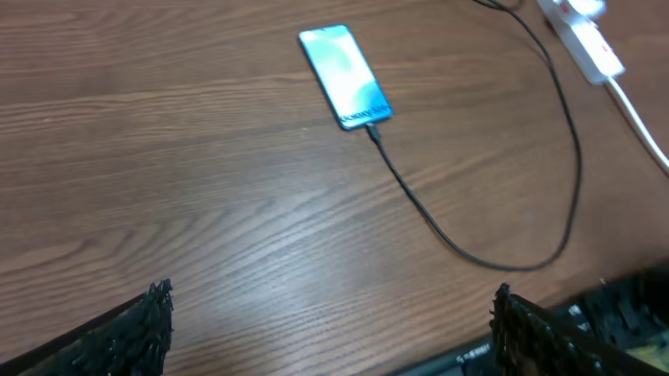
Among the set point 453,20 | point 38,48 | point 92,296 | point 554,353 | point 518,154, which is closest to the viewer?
point 554,353

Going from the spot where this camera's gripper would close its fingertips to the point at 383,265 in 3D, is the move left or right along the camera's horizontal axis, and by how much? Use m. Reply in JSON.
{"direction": "right", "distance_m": 0.054}

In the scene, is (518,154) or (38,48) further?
(518,154)

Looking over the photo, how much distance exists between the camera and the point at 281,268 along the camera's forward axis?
355 mm

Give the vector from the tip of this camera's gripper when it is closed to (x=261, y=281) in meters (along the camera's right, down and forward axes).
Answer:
(-0.074, 0.061, 0.252)

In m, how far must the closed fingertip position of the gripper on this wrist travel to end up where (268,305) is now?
0.267

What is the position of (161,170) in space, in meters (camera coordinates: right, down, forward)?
(-0.187, -0.019, 0.363)

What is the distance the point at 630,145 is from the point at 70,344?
70.7 cm

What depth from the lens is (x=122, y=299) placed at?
1.033ft

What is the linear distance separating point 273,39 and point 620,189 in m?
0.545

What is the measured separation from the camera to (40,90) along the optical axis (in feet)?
1.200

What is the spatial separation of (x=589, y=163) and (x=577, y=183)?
0.154ft

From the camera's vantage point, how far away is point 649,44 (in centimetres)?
63.9

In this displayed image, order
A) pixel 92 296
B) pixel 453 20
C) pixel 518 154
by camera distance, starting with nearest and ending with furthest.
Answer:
pixel 92 296 → pixel 518 154 → pixel 453 20

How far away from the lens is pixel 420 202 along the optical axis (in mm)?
417

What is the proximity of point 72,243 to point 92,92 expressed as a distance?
0.564 ft

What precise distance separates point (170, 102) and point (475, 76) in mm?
426

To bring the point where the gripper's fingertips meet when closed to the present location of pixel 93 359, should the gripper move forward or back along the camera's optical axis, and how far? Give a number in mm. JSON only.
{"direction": "back", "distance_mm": 29}

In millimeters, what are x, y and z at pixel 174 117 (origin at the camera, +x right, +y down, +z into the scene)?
(-185, -82, 388)

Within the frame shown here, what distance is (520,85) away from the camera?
1.731ft

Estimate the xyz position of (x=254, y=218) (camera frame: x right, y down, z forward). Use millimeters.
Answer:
(-87, 33, 367)

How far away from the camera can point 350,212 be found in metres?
0.393

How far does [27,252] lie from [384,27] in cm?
50.7

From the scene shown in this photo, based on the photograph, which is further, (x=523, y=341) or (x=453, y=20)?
(x=453, y=20)

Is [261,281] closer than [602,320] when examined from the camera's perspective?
Yes

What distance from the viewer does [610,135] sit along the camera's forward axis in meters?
0.532

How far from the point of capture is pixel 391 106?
459 millimetres
